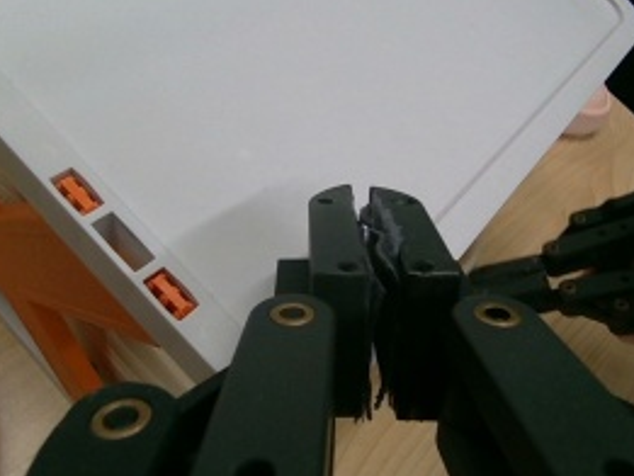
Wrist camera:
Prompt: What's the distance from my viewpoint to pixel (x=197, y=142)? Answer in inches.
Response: 4.5 inches

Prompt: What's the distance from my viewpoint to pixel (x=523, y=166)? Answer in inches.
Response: 5.8 inches

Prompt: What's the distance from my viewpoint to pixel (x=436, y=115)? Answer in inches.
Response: 5.8 inches

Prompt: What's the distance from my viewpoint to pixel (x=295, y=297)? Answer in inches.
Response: 3.0 inches

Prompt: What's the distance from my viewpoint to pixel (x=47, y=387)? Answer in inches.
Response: 9.1 inches

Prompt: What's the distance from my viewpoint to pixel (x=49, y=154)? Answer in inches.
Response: 3.9 inches

